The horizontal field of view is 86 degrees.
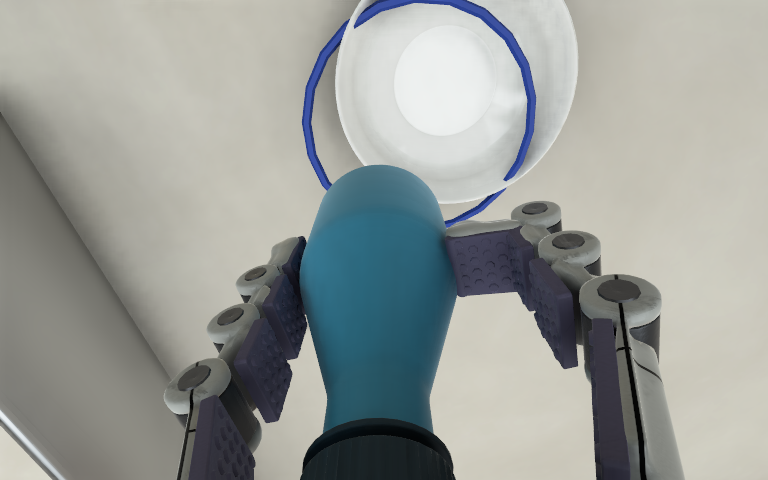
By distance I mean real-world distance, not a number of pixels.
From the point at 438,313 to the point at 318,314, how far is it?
3.3 centimetres

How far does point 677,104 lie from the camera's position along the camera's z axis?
42.1cm

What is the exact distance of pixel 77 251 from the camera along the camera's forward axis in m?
0.427

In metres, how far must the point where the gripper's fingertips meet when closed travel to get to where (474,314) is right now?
0.395

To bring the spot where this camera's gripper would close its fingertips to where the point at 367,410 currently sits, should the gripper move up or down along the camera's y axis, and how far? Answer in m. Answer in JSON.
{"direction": "down", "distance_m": 0.026}

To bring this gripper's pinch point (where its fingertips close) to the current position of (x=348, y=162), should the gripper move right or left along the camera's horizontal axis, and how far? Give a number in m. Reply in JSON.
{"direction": "left", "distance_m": 0.039}

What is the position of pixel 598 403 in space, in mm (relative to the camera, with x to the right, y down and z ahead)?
(34, 26, 65)

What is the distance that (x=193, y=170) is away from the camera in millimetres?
413

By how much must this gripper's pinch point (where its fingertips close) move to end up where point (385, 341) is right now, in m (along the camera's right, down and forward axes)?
(-0.002, 0.017, -0.053)

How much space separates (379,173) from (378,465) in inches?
4.51

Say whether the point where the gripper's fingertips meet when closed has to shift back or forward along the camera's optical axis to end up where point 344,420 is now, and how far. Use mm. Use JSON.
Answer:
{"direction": "back", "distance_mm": 69}

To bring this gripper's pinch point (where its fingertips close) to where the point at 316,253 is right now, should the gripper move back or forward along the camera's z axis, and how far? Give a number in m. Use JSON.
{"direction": "back", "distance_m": 0.022}

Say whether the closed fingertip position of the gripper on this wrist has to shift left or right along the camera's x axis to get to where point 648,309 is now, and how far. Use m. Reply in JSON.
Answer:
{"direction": "right", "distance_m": 0.048}

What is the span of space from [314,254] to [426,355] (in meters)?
0.049

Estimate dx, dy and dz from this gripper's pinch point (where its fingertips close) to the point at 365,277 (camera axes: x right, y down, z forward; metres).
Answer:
(-0.008, 0.003, -0.039)

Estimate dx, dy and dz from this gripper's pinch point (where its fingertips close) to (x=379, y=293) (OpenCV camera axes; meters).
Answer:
(-0.004, 0.007, -0.043)

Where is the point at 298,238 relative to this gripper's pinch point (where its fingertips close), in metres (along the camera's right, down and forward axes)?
(-0.036, -0.008, 0.012)

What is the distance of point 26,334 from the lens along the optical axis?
350mm

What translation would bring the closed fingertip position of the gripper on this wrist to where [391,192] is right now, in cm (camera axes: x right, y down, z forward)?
(0.0, -2.4, -0.5)

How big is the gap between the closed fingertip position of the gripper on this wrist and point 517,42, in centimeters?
27.2
